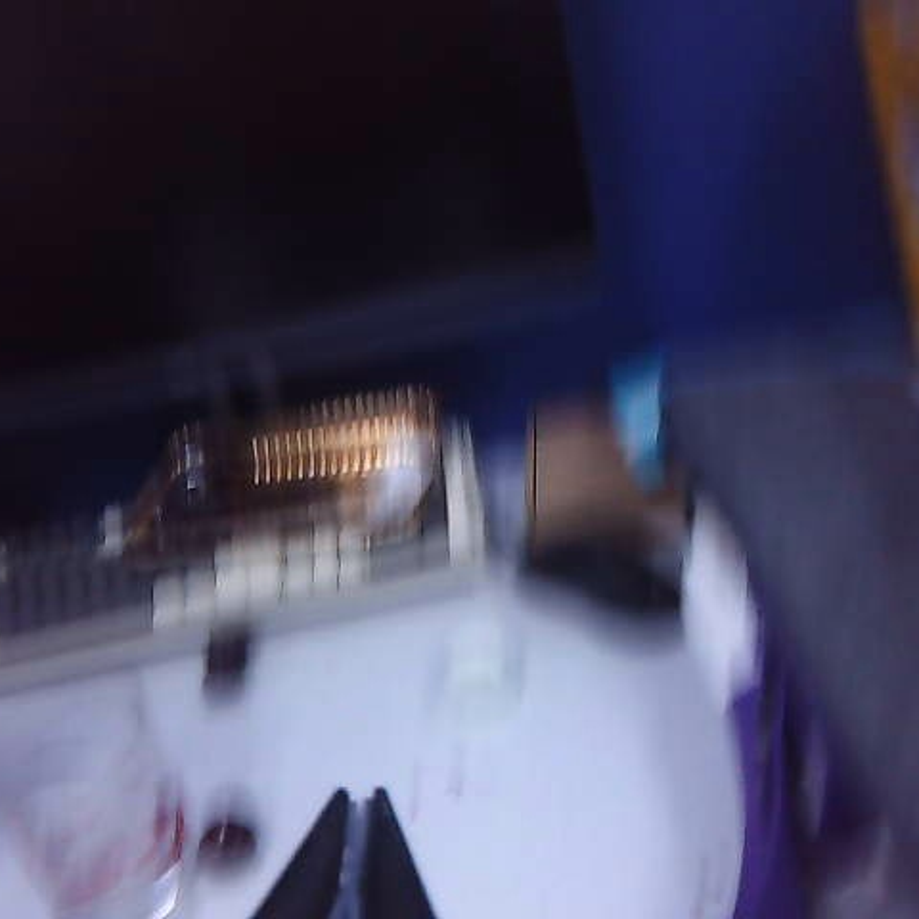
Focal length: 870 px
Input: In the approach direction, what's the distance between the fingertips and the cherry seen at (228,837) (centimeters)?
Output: 21.8 centimeters
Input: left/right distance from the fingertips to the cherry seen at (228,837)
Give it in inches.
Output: left by 4.1 inches
